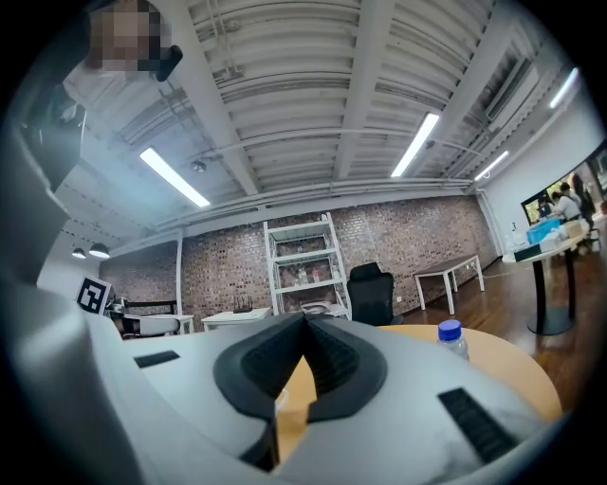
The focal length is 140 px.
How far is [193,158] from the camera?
129.7cm

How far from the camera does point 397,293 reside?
229.0 centimetres

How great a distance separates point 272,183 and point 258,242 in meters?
1.185

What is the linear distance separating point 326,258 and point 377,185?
5.716 feet

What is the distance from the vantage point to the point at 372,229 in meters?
2.656

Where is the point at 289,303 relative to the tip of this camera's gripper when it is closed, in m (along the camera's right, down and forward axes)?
(-0.220, 0.995, 2.188)

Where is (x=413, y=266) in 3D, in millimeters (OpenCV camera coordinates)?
(2192, 506, 2423)

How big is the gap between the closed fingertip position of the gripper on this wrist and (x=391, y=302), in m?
1.431

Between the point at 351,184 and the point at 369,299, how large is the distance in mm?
1941

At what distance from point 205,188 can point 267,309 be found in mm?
2494

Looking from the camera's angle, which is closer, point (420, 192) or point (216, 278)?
point (216, 278)

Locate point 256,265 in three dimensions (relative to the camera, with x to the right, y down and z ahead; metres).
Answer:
(-0.863, 0.454, 2.571)

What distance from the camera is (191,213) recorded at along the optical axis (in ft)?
7.806

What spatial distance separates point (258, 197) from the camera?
236.1cm

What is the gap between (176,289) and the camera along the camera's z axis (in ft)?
7.971

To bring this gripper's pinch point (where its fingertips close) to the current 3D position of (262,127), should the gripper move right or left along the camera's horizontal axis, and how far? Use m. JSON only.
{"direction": "left", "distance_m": 0.525}

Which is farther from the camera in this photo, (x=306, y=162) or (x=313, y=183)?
(x=313, y=183)

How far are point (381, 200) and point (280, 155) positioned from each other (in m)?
2.246

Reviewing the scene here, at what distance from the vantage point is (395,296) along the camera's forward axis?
2.278 m

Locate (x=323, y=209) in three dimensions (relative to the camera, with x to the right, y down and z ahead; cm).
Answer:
(40.9, -62.5, 280.8)

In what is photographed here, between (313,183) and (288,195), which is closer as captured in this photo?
(288,195)

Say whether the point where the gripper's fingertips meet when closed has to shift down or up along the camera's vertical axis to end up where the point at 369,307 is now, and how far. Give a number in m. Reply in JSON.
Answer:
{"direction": "down", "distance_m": 0.595}

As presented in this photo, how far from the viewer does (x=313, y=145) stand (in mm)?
1974

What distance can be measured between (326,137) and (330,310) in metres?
2.409

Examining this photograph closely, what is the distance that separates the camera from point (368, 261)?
2.470 m
